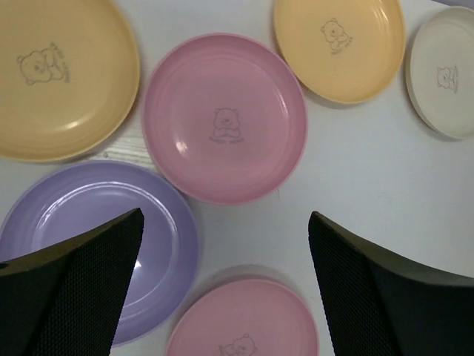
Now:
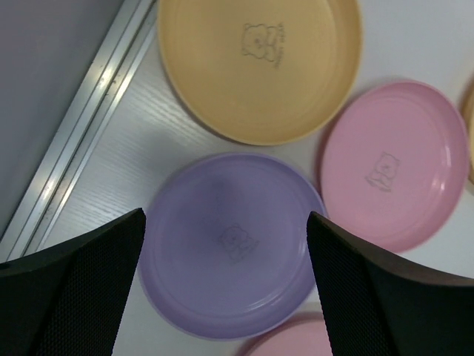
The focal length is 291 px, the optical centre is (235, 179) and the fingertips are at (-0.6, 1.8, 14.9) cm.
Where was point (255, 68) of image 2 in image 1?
[47, 91]
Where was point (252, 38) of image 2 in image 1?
[31, 67]
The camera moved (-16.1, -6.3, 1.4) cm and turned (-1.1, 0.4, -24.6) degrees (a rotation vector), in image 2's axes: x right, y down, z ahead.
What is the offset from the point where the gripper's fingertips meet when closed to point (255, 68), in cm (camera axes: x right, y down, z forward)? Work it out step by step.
Match in image 1: (47, 91)
Lens distortion: small
Corrected for the turn = (47, 91) rotated by (1.1, -0.4, 24.6) degrees = (98, 13)
Shift in x = 98 − 255 = -157 px
Pixels from centre = 98 − 235 = -137 px
Depth = (focal length × move right − pixels from centre × move ahead) ÷ shift = (291 × (-16.1) − (-137) × 1.4) ÷ (-157) = (-4685.1 − (-191.8)) ÷ (-157) = -4493.3 ÷ (-157) = 28.6 cm
Right of the camera = (x − centre x) × depth ÷ focal length = (255 − 235) × 28.6 ÷ 291 = 2.0 cm
Down from the camera = (y − centre y) × depth ÷ focal length = (68 − 179) × 28.6 ÷ 291 = -10.9 cm
Offset = (right, down, depth) − fingertips = (2.0, -10.9, 28.6) − (-0.6, 1.8, 14.9) = (2.6, -12.7, 13.7) cm
Would closing now pinch that exact spot? no
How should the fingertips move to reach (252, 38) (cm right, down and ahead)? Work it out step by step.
Match in image 1: (31, 67)
Lens distortion: small
Corrected for the turn = (31, 67) rotated by (1.1, -0.4, 24.6) degrees = (93, -16)
Shift in x = 93 − 252 = -159 px
Pixels from centre = 93 − 235 = -142 px
Depth = (focal length × move right − pixels from centre × move ahead) ÷ shift = (291 × (-16.1) − (-142) × 1.4) ÷ (-159) = (-4685.1 − (-198.8)) ÷ (-159) = -4486.3 ÷ (-159) = 28.2 cm
Right of the camera = (x − centre x) × depth ÷ focal length = (252 − 235) × 28.2 ÷ 291 = 1.6 cm
Down from the camera = (y − centre y) × depth ÷ focal length = (38 − 179) × 28.2 ÷ 291 = -13.7 cm
Offset = (right, down, depth) − fingertips = (1.6, -13.7, 28.2) − (-0.6, 1.8, 14.9) = (2.2, -15.5, 13.3) cm
Would closing now pinch that exact spot? no
